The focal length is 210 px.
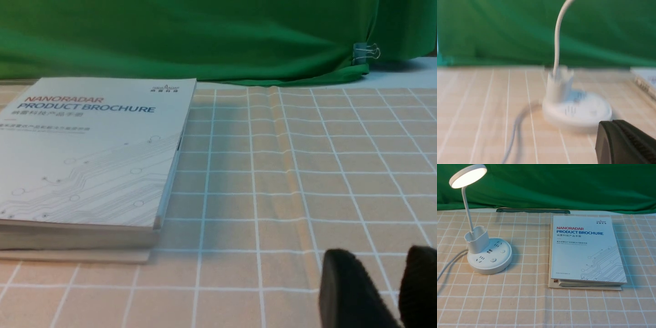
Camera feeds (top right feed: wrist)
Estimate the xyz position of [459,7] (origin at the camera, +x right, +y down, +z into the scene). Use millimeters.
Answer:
(-245, -209, 571)

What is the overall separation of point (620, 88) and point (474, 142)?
0.36m

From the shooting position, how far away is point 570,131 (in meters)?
0.36

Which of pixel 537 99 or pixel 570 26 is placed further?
pixel 570 26

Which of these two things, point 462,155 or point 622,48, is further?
point 622,48

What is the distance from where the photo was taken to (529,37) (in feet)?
2.06

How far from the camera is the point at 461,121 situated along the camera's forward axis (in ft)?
1.15

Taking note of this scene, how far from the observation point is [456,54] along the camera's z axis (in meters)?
0.62

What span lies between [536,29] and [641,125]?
1.278 feet

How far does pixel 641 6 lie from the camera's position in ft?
2.05

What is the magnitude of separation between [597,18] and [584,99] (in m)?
0.33

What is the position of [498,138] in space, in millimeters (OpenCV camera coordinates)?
(-77, 91, 325)

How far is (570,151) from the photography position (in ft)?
1.05

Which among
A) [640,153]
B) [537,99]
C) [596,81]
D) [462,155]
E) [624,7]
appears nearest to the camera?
[640,153]

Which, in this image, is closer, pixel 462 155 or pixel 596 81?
pixel 462 155

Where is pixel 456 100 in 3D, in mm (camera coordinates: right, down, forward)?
(-179, 37, 402)

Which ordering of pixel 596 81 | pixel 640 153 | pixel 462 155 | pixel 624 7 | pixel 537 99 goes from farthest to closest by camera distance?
pixel 624 7
pixel 596 81
pixel 537 99
pixel 462 155
pixel 640 153

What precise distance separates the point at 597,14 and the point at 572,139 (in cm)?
41.9

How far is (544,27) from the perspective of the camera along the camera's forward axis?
2.050ft

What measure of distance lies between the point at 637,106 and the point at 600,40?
0.907ft

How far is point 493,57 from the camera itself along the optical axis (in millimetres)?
640

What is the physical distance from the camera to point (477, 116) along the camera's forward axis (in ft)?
1.21

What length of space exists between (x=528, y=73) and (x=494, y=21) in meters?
0.20
